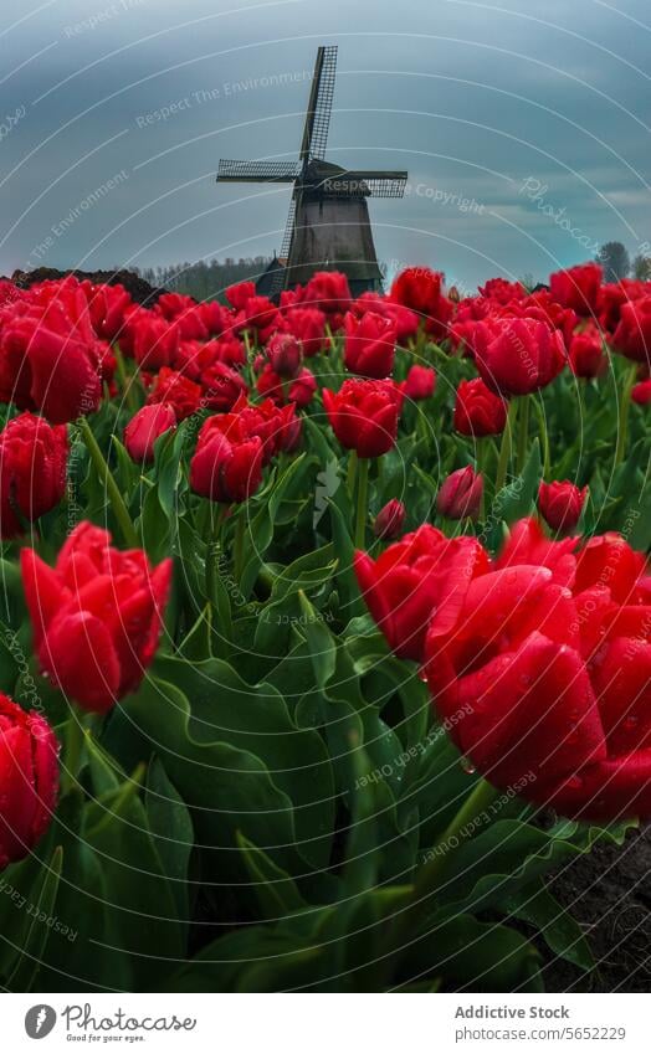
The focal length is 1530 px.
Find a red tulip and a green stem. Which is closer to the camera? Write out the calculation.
Red tulip: pixel (95, 615), depth ≈ 54.2 cm
Green stem: pixel (434, 872), depth ≈ 62.4 cm
Depths: 54.2 < 62.4
Closer: red tulip
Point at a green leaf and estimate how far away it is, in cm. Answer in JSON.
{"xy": [170, 832], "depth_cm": 64.0}
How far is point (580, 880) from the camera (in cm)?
82.8
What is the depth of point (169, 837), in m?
0.639
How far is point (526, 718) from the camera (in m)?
0.547
